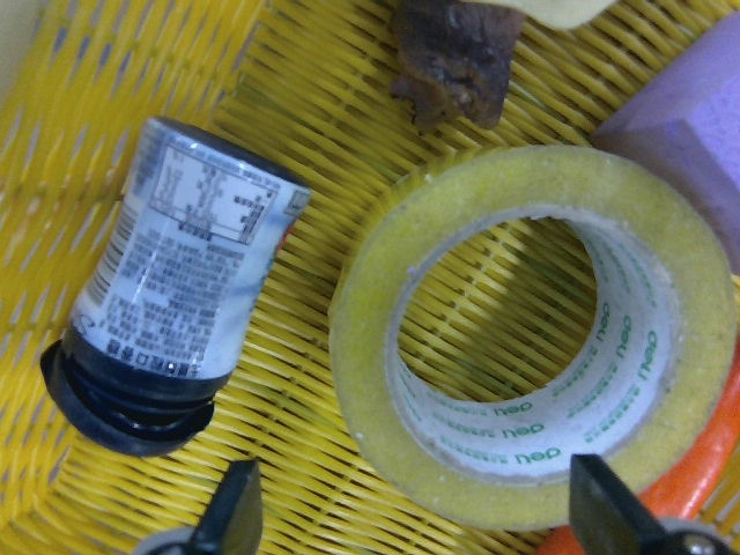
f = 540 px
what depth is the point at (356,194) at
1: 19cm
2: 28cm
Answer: 1
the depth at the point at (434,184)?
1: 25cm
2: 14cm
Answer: 2
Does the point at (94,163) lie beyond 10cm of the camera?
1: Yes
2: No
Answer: 1
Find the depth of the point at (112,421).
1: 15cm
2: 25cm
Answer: 1
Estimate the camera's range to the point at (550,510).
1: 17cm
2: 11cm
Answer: 1
